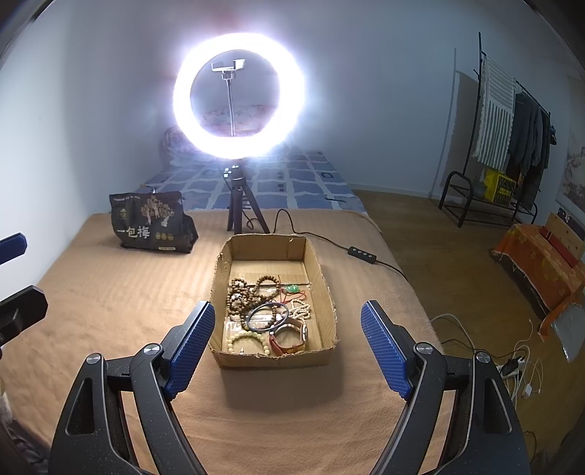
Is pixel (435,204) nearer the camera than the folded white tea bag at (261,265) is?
I can't tell, because I don't see any folded white tea bag.
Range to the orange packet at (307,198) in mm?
I don't see an orange packet.
